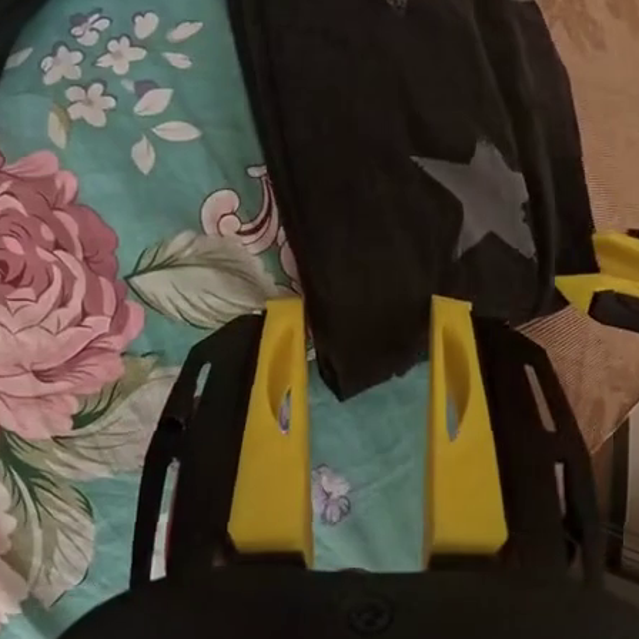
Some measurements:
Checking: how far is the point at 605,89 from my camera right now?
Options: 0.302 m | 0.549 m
0.302 m

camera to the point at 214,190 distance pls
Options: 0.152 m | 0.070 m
0.152 m

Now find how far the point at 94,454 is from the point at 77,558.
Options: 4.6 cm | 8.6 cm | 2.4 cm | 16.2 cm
4.6 cm

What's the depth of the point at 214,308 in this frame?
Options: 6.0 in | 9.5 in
6.0 in

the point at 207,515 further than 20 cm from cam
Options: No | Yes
No

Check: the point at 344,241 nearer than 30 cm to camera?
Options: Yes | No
Yes

